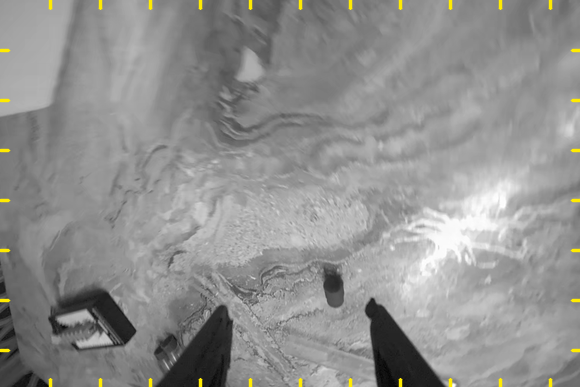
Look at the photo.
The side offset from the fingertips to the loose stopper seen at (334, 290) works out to 2 centimetres to the right.
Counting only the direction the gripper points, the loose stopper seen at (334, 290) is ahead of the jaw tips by 8 centimetres.
